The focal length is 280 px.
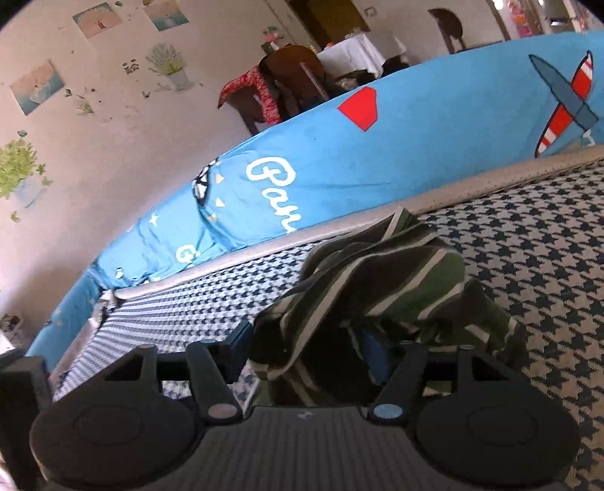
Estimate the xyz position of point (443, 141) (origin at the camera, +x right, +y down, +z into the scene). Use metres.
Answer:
(0.181, -0.157, 0.309)

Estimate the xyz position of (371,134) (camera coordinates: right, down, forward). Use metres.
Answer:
(0.091, -0.174, 0.346)

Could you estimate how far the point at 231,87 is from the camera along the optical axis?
4.443ft

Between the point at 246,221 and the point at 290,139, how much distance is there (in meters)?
0.169

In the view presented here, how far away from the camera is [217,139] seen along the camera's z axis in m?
1.712

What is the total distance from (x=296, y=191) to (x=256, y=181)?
74mm

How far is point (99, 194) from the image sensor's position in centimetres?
121.0

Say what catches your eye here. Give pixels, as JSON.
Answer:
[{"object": "folds", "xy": [378, 279]}]

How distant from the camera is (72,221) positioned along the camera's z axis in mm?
1103

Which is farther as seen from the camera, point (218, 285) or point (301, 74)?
point (301, 74)

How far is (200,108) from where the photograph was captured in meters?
1.622

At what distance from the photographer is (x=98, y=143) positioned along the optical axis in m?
1.176

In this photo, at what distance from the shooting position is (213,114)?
1689mm

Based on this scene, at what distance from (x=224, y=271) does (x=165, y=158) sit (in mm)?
1343

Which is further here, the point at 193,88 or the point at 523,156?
the point at 193,88

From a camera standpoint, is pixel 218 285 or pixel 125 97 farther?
pixel 125 97

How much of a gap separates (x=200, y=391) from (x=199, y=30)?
8.243ft

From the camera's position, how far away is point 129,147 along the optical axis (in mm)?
1316
